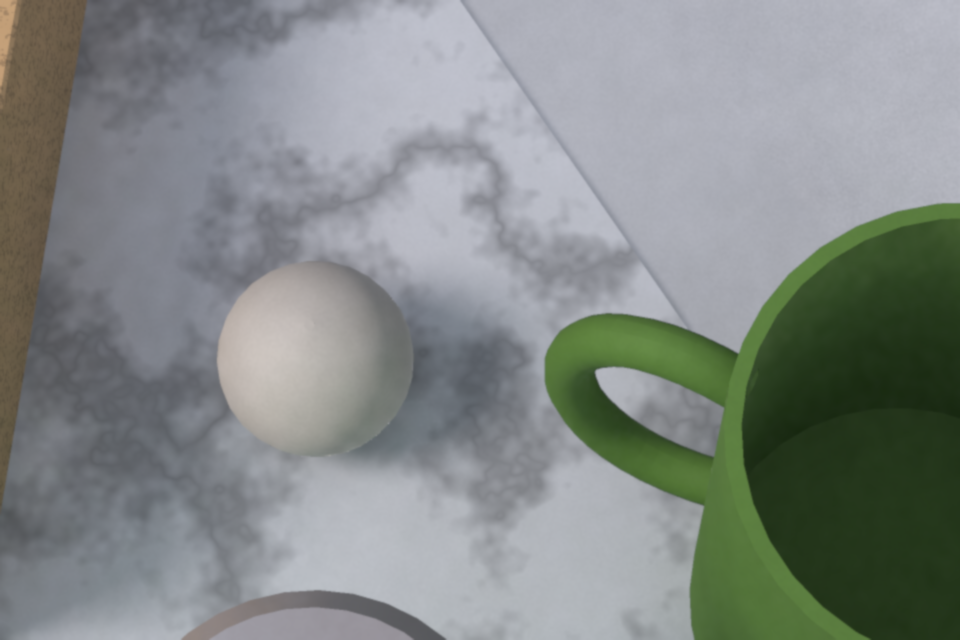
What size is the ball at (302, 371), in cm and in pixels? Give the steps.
Real span ≈ 4.0 cm
Edge pixels: (246, 428), (383, 290)
Apparent span = sqrt((383 - 246)^2 + (428 - 290)^2) = 194 px
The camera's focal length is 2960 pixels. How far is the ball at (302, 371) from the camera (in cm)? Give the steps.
Depth = focal length * real span / apparent span = 2960 * 4.0 / 194 = 61.0 cm
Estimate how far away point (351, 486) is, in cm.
62.0
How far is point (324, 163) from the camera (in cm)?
64.6
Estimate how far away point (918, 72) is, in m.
0.653
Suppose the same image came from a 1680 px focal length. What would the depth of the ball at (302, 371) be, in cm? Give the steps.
Depth = focal length * real span / apparent span = 1680 * 4.0 / 194 = 34.6 cm
